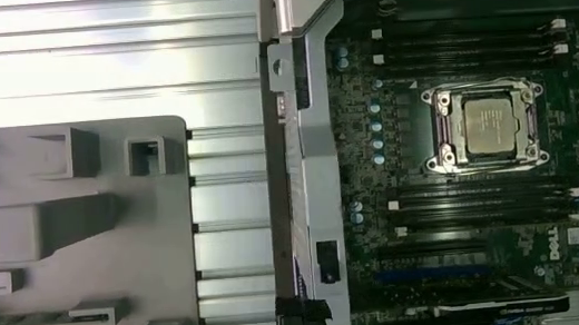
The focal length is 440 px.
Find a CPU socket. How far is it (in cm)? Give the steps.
Position in the image: (483, 120)
Edge pixels: (435, 131), (537, 122)
Size in the image = sqrt((537 - 435)^2 + (131 - 122)^2) = 102 px
Physical size ≈ 8.6 cm
Distance from the camera = focal length * physical size / size in the image = 440 * 8.6 / 102 = 37.1 cm
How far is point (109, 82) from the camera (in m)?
0.375
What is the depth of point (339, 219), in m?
0.206
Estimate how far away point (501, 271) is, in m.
0.347
